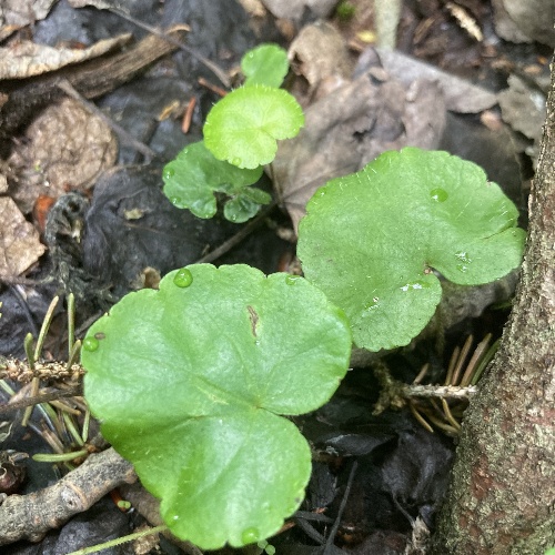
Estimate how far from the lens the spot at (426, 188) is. 0.141 meters
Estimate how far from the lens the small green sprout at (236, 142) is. 0.153 meters
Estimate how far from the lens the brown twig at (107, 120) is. 0.171 meters
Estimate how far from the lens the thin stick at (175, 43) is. 0.180 meters
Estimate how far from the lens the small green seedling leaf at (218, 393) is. 0.125 meters
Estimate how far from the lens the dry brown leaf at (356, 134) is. 0.173 meters
